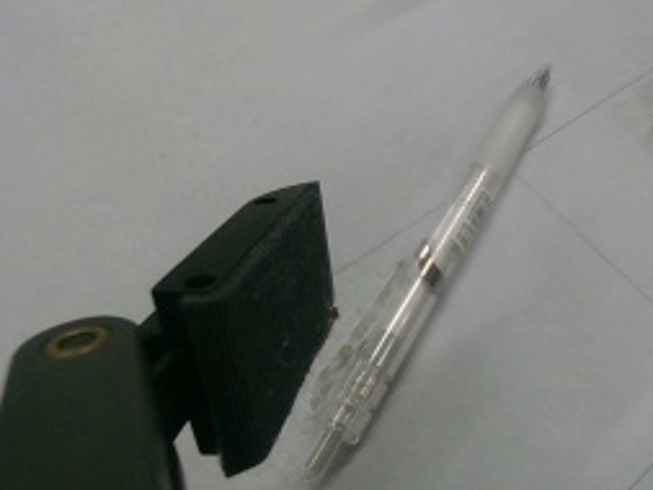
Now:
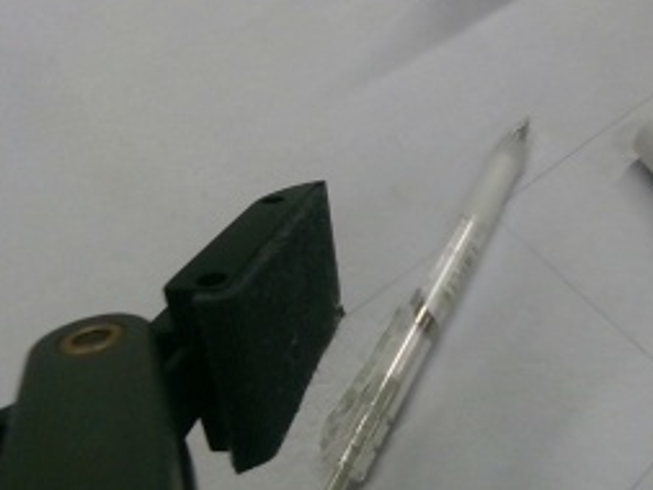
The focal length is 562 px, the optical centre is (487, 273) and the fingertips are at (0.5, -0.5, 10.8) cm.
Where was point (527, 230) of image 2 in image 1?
[544, 184]
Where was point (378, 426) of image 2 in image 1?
[375, 386]
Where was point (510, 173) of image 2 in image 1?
[527, 123]
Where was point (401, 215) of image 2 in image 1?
[408, 163]
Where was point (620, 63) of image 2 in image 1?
[650, 13]
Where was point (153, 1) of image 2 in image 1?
out of view
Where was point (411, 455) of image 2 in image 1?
[411, 418]
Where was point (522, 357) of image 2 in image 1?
[536, 317]
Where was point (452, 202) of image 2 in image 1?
[464, 152]
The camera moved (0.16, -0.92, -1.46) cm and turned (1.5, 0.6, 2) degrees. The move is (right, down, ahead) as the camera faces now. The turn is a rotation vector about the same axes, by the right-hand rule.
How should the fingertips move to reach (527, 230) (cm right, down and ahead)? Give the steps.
In image 1: (544, 184)
Lens distortion: small
With the camera's turn undone = (544, 184) rotated by (-1.5, -0.6, -2) degrees = (535, 197)
Shift in y = 197 − 230 = -33 px
Pixels from centre = 197 − 273 = -76 px
Depth = (focal length × move down − pixels from centre × move ahead) / shift = (562 × (-0.92) − (-76) × (-1.46)) / (-33) = (-517.04 − 110.96) / (-33) = -628 / (-33) = 19.0 cm
Right of the camera = (x − centre x) × depth / focal length = (527 − 487) × 19.0 / 562 = 1.4 cm
Down from the camera = (y − centre y) × depth / focal length = (230 − 273) × 19.0 / 562 = -1.5 cm
From the fingertips = (right, down, depth) − fingertips = (1.4, -1.5, 19.0) − (0.5, -0.5, 10.8) = (0.9, -1.0, 8.2) cm
Between the fingers? no
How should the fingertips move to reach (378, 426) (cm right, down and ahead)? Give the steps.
In image 1: (375, 386)
Lens distortion: small
With the camera's turn undone = (375, 386) rotated by (-1.5, -0.6, -2) degrees = (373, 406)
Shift in y = 406 − 426 = -20 px
Pixels from centre = 406 − 273 = 133 px
Depth = (focal length × move down − pixels from centre × move ahead) / shift = (562 × (-0.92) − 133 × (-1.46)) / (-20) = (-517.04 − (-194.18)) / (-20) = -322.86 / (-20) = 16.1 cm
Right of the camera = (x − centre x) × depth / focal length = (378 − 487) × 16.1 / 562 = -3.1 cm
Down from the camera = (y − centre y) × depth / focal length = (426 − 273) × 16.1 / 562 = 4.4 cm
From the fingertips = (right, down, depth) − fingertips = (-3.1, 4.4, 16.1) − (0.5, -0.5, 10.8) = (-3.6, 4.9, 5.3) cm
Between the fingers? no
